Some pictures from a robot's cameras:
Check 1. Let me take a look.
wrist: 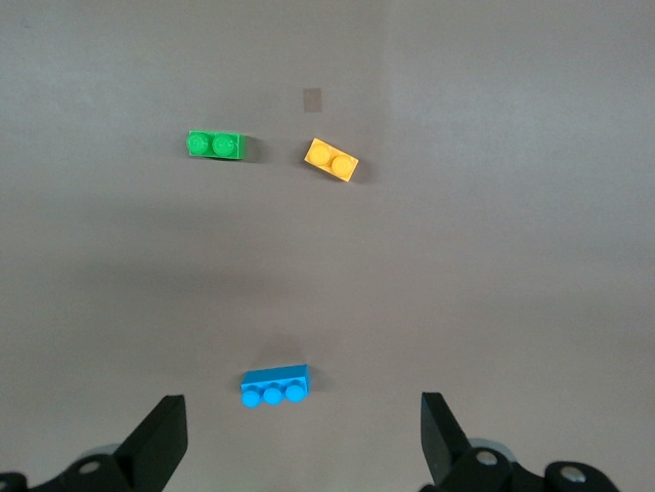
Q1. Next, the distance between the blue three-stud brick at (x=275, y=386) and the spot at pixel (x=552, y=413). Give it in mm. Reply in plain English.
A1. I'd say 435 millimetres.

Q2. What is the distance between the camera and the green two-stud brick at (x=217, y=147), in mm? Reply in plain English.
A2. 486 millimetres, roughly.

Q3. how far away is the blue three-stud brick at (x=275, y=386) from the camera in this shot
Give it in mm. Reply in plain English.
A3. Somewhere near 568 millimetres.

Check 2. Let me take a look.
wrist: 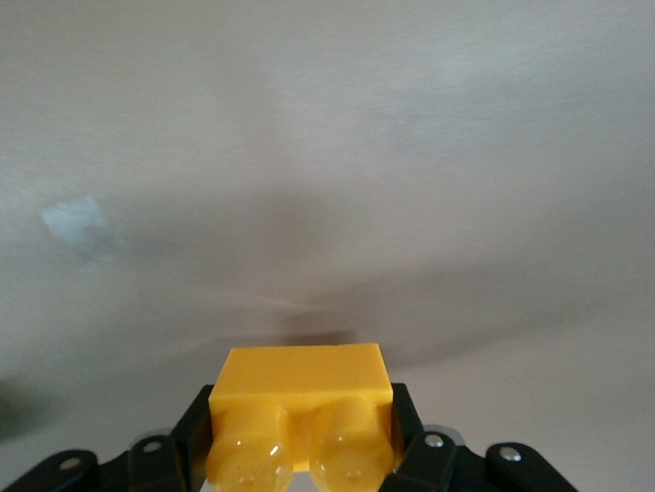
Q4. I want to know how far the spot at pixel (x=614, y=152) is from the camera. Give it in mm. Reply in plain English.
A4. It's 192 millimetres away.

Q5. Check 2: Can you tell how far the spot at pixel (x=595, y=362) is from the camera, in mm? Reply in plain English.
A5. Roughly 216 millimetres from the viewpoint.

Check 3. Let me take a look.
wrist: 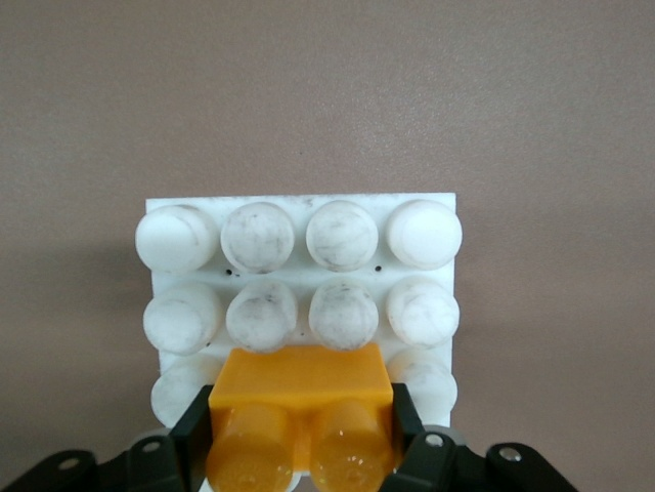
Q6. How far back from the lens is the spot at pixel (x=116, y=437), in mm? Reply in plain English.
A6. Roughly 186 millimetres from the viewpoint.

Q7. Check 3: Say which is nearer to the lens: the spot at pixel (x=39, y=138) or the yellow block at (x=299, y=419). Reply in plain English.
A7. The yellow block at (x=299, y=419), by the look of it.

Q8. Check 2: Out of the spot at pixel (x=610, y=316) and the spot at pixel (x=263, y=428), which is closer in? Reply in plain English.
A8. The spot at pixel (x=263, y=428) is nearer.

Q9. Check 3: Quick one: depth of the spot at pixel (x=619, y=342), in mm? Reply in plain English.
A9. Looks like 181 millimetres.

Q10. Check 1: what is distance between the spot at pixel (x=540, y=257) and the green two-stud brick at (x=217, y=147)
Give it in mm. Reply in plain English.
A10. Looks like 466 millimetres.

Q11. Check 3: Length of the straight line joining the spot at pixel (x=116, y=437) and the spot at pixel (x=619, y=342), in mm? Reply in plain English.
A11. My estimate is 239 millimetres.

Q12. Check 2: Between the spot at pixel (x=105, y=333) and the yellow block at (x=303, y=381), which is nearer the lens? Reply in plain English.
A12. The yellow block at (x=303, y=381).

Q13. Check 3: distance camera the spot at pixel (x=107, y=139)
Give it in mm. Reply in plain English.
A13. 166 millimetres, roughly.

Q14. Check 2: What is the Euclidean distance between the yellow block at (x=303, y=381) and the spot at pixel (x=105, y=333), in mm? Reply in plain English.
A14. That's roughly 111 millimetres.

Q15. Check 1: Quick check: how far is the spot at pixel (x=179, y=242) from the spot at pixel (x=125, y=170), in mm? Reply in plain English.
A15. It comes to 121 millimetres.

